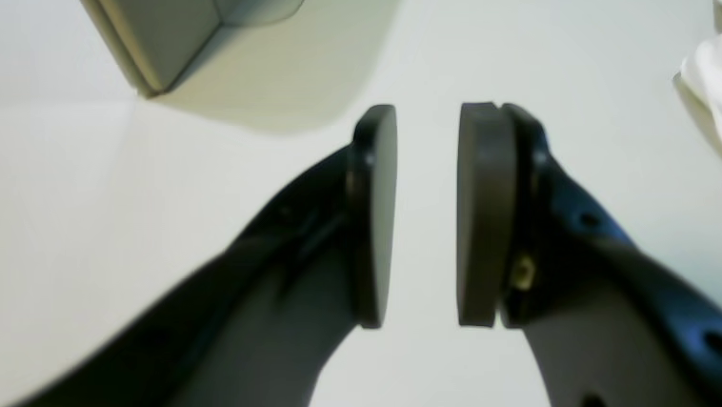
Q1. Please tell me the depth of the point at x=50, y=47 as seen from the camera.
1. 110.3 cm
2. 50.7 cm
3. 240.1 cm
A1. 2

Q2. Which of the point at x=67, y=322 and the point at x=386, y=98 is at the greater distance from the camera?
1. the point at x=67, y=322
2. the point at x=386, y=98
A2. 2

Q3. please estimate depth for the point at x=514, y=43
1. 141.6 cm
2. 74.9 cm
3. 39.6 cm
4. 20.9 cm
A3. 3

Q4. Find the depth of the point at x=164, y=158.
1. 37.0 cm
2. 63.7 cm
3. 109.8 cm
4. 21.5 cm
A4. 1

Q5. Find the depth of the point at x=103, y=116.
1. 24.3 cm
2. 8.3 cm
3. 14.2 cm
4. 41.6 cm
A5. 4

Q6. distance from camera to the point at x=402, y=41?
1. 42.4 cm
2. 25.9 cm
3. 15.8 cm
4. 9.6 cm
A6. 1

